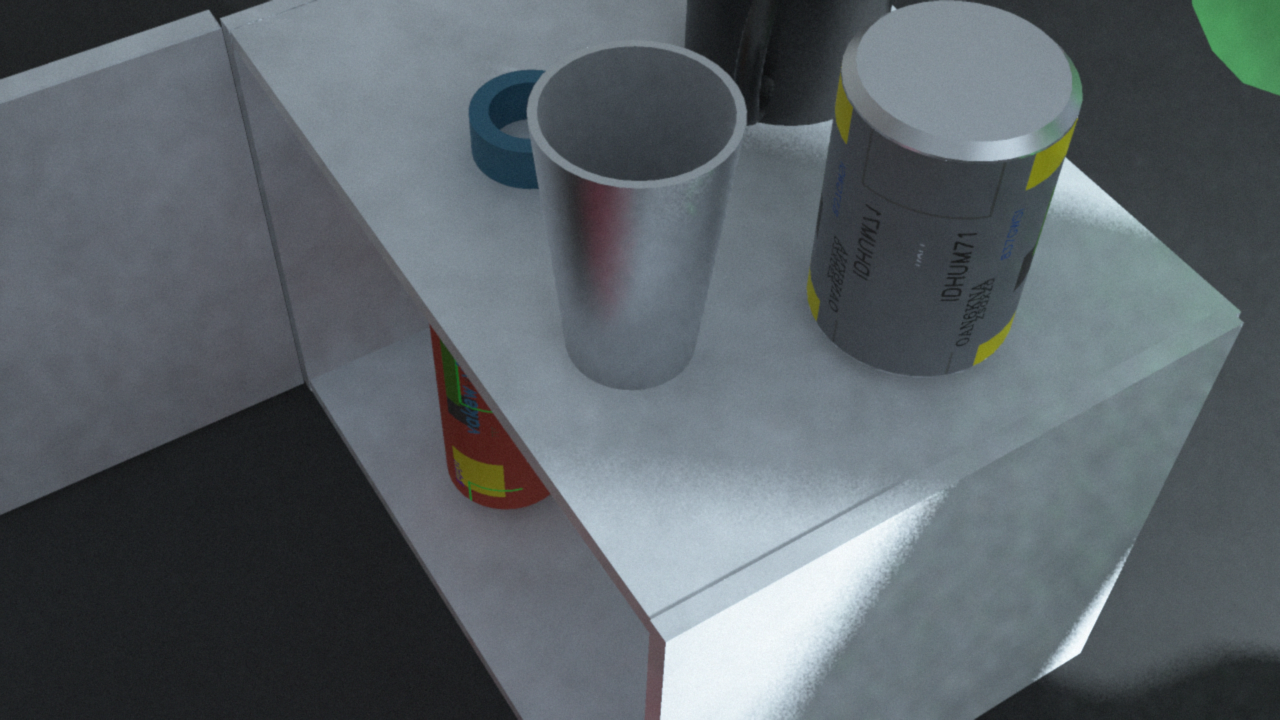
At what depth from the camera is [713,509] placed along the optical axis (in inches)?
19.85

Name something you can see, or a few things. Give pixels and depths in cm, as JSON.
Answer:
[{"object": "mug", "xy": [790, 54], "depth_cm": 59.3}]

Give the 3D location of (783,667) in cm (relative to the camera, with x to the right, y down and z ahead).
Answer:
(5.0, 10.7, 54.2)

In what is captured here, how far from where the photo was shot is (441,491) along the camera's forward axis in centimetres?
78.8

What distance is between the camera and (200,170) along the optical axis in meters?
0.699

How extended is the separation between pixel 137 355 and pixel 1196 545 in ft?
1.759

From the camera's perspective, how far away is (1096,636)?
755mm

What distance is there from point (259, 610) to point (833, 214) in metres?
0.387

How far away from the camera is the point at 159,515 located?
2.579 feet

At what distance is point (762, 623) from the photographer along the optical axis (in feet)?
1.654

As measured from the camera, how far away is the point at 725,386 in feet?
1.760

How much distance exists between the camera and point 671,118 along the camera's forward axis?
0.502 metres

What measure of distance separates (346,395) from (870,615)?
368 millimetres

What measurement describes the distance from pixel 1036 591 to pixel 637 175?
0.847 ft

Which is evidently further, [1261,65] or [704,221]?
[1261,65]

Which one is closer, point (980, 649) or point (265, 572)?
point (980, 649)

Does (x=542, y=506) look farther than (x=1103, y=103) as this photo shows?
No

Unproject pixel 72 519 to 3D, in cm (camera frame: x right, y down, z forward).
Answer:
(-28.6, 8.0, 78.3)
